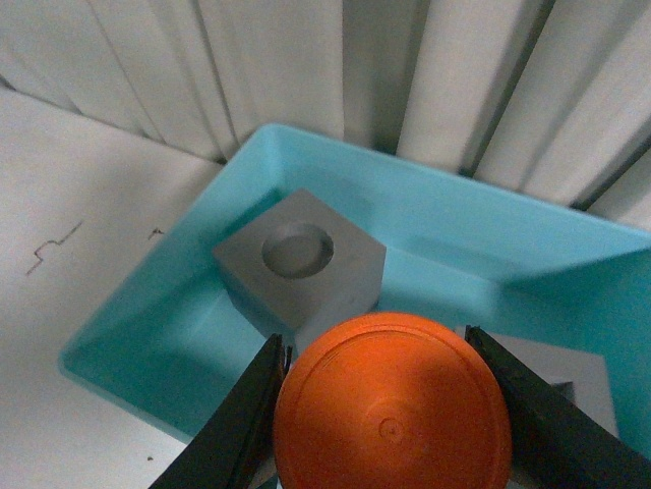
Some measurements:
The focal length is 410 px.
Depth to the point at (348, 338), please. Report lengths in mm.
Maybe 82 millimeters.
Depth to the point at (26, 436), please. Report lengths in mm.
Maybe 297 millimeters.
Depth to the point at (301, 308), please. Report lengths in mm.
Maybe 261 millimeters.
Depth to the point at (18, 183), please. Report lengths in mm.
Maybe 455 millimeters.
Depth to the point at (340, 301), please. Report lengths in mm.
Maybe 278 millimeters.
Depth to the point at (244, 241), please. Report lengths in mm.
Maybe 296 millimeters.
